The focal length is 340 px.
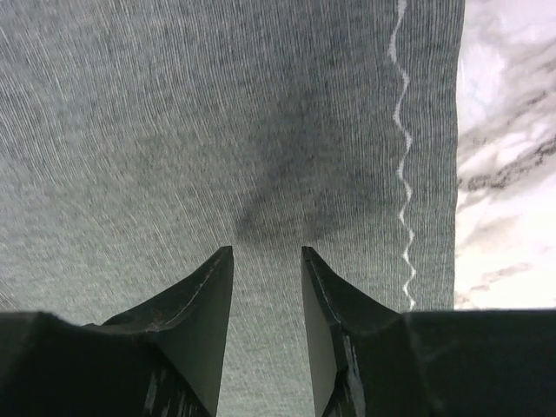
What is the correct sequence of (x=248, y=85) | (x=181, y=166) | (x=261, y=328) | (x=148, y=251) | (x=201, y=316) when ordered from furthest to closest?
(x=261, y=328), (x=148, y=251), (x=181, y=166), (x=248, y=85), (x=201, y=316)

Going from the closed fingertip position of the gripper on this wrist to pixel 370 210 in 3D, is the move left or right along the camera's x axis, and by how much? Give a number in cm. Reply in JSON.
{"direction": "right", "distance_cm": 4.4}

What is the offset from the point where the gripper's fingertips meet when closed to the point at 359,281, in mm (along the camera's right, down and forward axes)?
(45, 15, 19)

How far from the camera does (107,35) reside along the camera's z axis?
0.365 ft

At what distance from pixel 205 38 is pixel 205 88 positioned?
1.6 cm

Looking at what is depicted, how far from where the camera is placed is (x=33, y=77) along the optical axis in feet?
0.397

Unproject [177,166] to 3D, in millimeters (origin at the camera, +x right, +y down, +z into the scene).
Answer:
(-42, -18, 138)

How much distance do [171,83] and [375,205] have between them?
9.2 centimetres

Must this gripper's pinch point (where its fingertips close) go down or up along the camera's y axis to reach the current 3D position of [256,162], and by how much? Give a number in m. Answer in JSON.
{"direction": "up", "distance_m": 0.038}

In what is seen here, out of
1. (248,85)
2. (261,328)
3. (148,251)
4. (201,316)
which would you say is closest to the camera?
(201,316)

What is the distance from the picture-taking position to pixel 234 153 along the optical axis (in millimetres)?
133

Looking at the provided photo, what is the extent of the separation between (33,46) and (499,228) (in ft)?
0.632

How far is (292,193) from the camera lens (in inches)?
5.58

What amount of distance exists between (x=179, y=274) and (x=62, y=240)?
0.059m

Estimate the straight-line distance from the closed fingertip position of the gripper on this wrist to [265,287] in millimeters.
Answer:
33

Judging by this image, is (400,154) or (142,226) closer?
(400,154)

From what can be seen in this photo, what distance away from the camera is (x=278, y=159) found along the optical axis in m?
0.133

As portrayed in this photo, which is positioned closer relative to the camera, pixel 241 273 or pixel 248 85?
pixel 248 85

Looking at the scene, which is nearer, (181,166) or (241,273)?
(181,166)

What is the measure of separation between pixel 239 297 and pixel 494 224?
0.415 feet

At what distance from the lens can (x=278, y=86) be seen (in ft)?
0.384

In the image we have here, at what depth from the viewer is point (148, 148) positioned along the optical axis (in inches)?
5.29

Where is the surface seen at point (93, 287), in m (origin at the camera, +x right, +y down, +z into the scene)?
(-0.103, 0.043, 0.186)

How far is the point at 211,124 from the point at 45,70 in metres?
0.061

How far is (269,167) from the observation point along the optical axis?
0.135 metres

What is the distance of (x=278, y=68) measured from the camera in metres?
0.113

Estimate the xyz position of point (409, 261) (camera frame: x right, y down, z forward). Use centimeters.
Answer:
(6.1, 2.4, 15.9)
